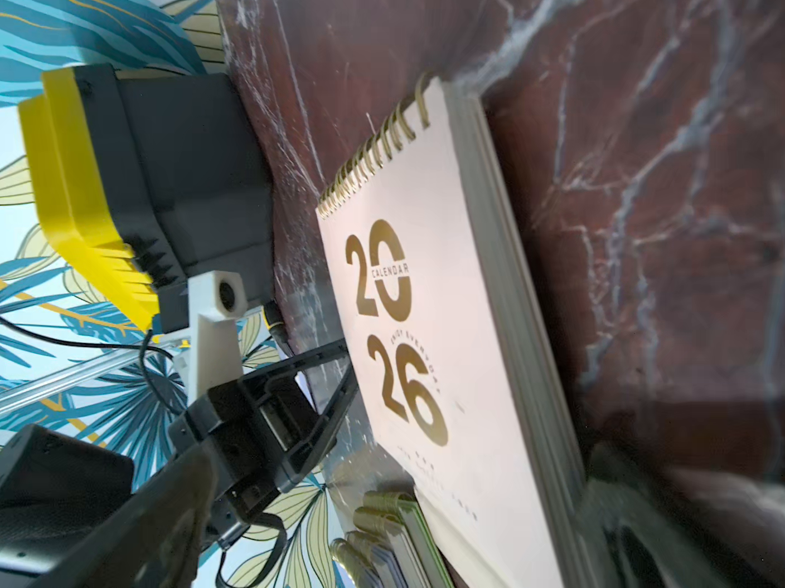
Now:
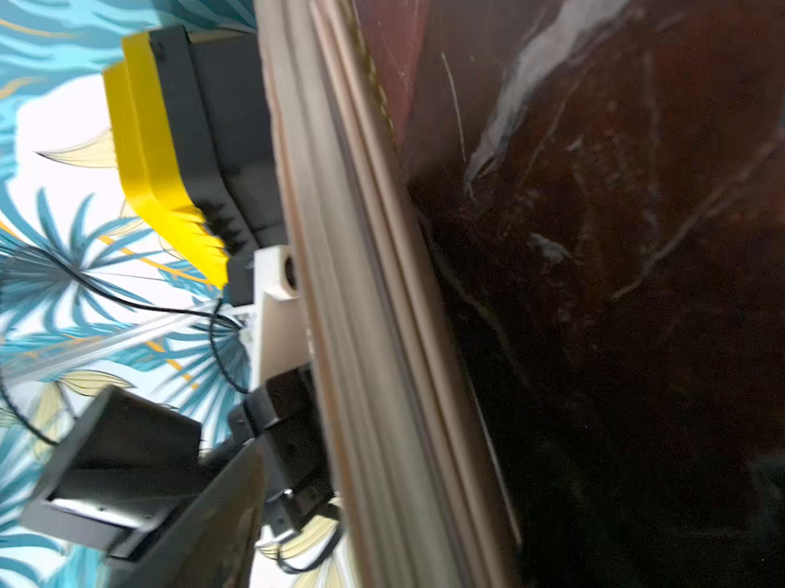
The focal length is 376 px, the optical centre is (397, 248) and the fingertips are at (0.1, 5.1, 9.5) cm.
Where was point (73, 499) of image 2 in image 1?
out of view
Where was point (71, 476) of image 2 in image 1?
out of view
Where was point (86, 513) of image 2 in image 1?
[0, 562]
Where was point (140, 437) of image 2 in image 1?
[67, 472]
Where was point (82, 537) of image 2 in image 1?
out of view
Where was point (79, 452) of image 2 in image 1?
out of view
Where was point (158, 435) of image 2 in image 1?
[86, 469]
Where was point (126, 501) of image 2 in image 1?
[52, 536]
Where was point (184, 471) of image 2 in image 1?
[116, 500]
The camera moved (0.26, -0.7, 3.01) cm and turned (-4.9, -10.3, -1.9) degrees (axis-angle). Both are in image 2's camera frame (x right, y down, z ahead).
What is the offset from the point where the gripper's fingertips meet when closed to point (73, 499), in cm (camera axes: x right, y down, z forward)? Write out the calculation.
Match in image 1: out of view, so can't triangulate
Estimated depth ≈ 18.2 cm
Right of the camera ≈ -15.7 cm
Down from the camera ≈ 11.4 cm
Offset = (right, down, depth) − fingertips = (-15.7, 11.4, 18.2) − (0.1, 5.1, 9.5) = (-15.8, 6.3, 8.7) cm
Between the fingers? no
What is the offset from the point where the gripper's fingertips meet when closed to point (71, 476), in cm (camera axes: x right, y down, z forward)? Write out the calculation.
Match in image 1: out of view, so can't triangulate
Estimated depth ≈ 18.2 cm
Right of the camera ≈ -15.8 cm
Down from the camera ≈ 10.3 cm
Offset = (right, down, depth) − fingertips = (-15.8, 10.3, 18.2) − (0.1, 5.1, 9.5) = (-15.9, 5.2, 8.7) cm
Between the fingers? no
